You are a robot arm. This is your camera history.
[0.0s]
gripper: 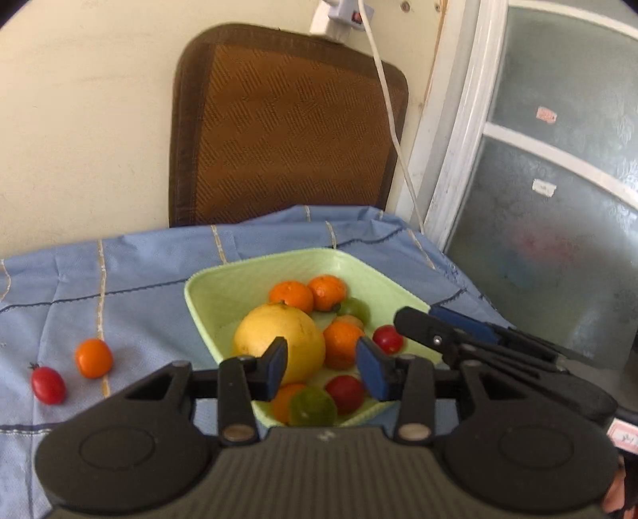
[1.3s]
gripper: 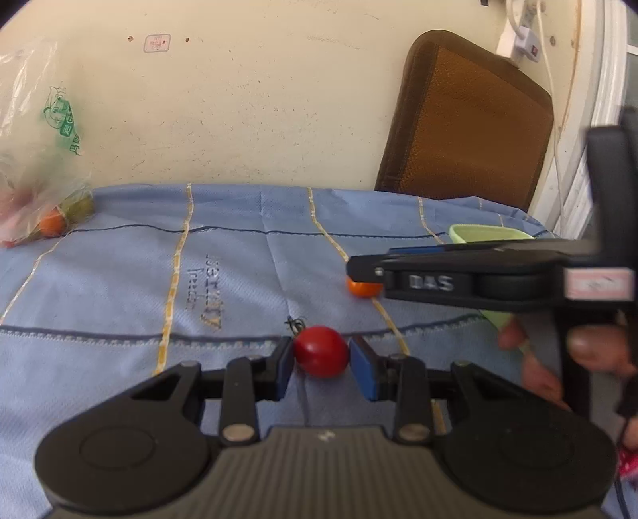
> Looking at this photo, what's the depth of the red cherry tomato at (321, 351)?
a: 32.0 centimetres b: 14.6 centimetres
b
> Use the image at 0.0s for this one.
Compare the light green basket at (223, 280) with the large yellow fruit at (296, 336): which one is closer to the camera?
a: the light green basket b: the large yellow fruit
b
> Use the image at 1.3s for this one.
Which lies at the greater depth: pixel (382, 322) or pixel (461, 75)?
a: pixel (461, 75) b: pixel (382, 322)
a
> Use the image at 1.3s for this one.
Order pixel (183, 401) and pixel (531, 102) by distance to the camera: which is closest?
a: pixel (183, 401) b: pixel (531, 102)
a
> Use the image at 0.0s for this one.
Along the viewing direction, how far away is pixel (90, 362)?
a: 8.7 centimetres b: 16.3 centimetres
b
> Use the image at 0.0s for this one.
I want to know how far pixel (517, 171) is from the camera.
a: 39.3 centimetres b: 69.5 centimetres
a
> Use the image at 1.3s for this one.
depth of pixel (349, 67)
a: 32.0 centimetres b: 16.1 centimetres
a
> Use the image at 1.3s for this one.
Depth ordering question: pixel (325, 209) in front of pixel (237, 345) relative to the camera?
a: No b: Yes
a
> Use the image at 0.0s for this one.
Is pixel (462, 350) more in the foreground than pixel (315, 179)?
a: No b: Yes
b
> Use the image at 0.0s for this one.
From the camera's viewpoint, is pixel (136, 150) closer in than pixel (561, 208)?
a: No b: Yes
b
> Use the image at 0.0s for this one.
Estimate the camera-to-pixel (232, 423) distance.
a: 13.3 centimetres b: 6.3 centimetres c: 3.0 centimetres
b
